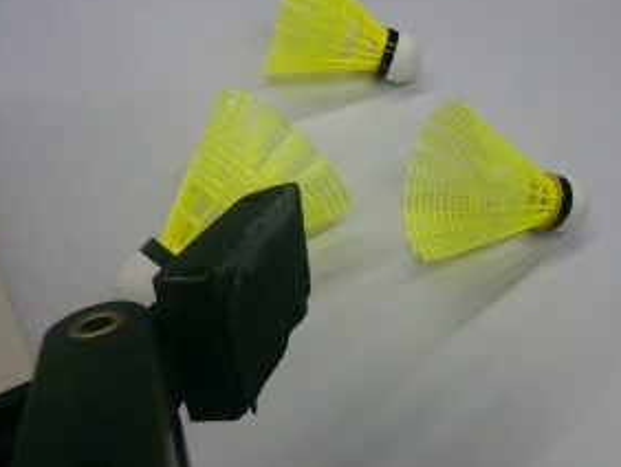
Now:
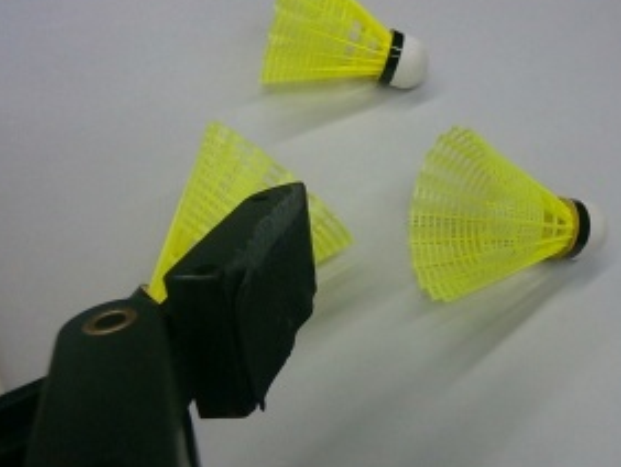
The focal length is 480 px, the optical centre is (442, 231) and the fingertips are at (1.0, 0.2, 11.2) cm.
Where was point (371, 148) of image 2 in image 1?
[367, 134]
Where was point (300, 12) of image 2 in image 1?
[304, 5]
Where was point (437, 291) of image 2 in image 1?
[429, 254]
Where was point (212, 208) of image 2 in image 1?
[222, 161]
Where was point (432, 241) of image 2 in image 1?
[425, 213]
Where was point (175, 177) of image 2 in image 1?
[182, 154]
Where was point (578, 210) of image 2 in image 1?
[561, 183]
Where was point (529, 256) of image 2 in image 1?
[516, 222]
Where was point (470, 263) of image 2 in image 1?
[460, 230]
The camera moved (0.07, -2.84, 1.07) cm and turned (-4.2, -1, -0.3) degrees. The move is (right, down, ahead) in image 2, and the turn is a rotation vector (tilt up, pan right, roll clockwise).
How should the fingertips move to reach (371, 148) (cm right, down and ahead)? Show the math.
Same point in image 1: (367, 134)
Lens distortion: small
Without the rotation = (367, 134) rotated by (4.2, 1, 0.3) degrees = (375, 97)
Disparity in y = 97 − 148 = -51 px
Pixels from centre = 97 − 231 = -134 px
Depth = (focal length × move down − pixels from centre × move ahead) / disparity = (480 × (-2.84) − (-134) × 1.07) / (-51) = (-1363.2 − (-143.38)) / (-51) = -1219.82 / (-51) = 23.9 cm
Right of the camera = (x − centre x) × depth / focal length = (371 − 442) × 23.9 / 480 = -3.5 cm
Down from the camera = (y − centre y) × depth / focal length = (148 − 231) × 23.9 / 480 = -4.1 cm
Offset = (right, down, depth) − fingertips = (-3.5, -4.1, 23.9) − (1.0, 0.2, 11.2) = (-4.5, -4.3, 12.7) cm
Between the fingers? no
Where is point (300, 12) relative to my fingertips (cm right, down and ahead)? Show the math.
Same point in image 1: (304, 5)
Lens distortion: small
Without the rotation = (304, 5) rotated by (4.2, 1, 0.3) degrees = (309, -39)
Disparity in y = -39 − 12 = -51 px
Pixels from centre = -39 − 231 = -270 px
Depth = (focal length × move down − pixels from centre × move ahead) / disparity = (480 × (-2.84) − (-270) × 1.07) / (-51) = (-1363.2 − (-288.9)) / (-51) = -1074.3 / (-51) = 21.1 cm
Right of the camera = (x − centre x) × depth / focal length = (300 − 442) × 21.1 / 480 = -6.2 cm
Down from the camera = (y − centre y) × depth / focal length = (12 − 231) × 21.1 / 480 = -9.6 cm
Offset = (right, down, depth) − fingertips = (-6.2, -9.6, 21.1) − (1.0, 0.2, 11.2) = (-7.2, -9.8, 9.9) cm
Between the fingers? no
